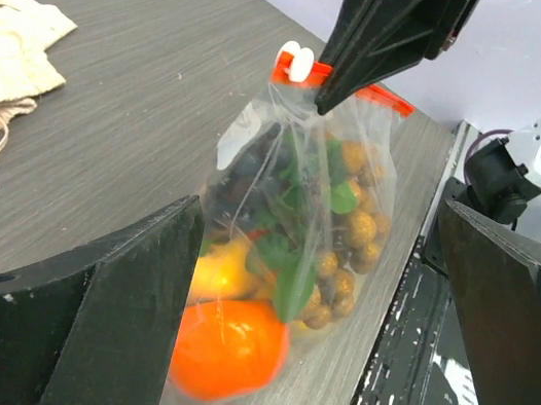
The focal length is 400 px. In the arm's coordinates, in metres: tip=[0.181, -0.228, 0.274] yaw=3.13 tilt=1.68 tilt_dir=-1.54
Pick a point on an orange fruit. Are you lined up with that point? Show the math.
Orange fruit: pixel (221, 277)
Where the gripper would land, going straight down: (226, 342)
Gap right in the picture ≈ -0.012 m
Gap up in the picture ≈ 0.033 m
Picture right, in the arm's axes = (cos(yaw), sin(yaw)) = (cos(3.13), sin(3.13)) = (-1.000, 0.012)
Picture up, in the arm's axes = (-sin(yaw), cos(yaw)) = (-0.012, -1.000)
Move = gap right · picture right + gap up · picture up = -0.012 · (-1.000, 0.012) + 0.033 · (-0.012, -1.000) = (0.012, -0.033) m
New position = tip + move = (0.181, -0.228) + (0.012, -0.033) = (0.193, -0.261) m
Distance to move = √(0.012² + (-0.033)²) = 0.035 m
Lined up (within 0.02 m)? 0.035 ≥ 0.02, so no
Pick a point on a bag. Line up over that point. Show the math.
Bag: pixel (269, 317)
Where the gripper would land, going straight down: (226, 342)
Gap right in the picture ≈ 0.024 m
Gap up in the picture ≈ 0.018 m
Picture right, in the arm's axes = (cos(yaw), sin(yaw)) = (cos(3.13), sin(3.13)) = (-1.000, 0.012)
Picture up, in the arm's axes = (-sin(yaw), cos(yaw)) = (-0.012, -1.000)
Move = gap right · picture right + gap up · picture up = 0.024 · (-1.000, 0.012) + 0.018 · (-0.012, -1.000) = (-0.024, -0.018) m
New position = tip + move = (0.181, -0.228) + (-0.024, -0.018) = (0.157, -0.246) m
Distance to move = √((-0.024)² + (-0.018)²) = 0.030 m
Already lined up (within 0.02 m)? 0.030 ≥ 0.02, so no
